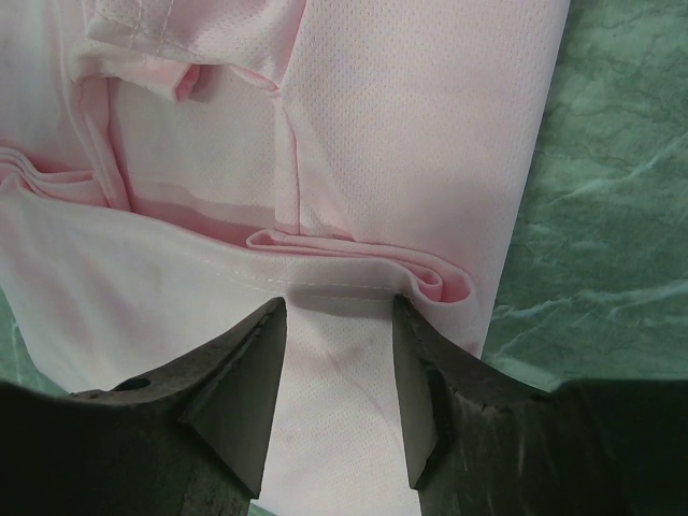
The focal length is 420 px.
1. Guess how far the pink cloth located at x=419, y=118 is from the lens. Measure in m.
0.119 meters
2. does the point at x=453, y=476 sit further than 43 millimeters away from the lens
yes
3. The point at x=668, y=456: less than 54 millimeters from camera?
yes
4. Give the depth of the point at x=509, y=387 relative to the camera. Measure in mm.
74 millimeters
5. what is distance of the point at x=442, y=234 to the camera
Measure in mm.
129 millimeters
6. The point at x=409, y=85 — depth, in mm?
115 millimeters
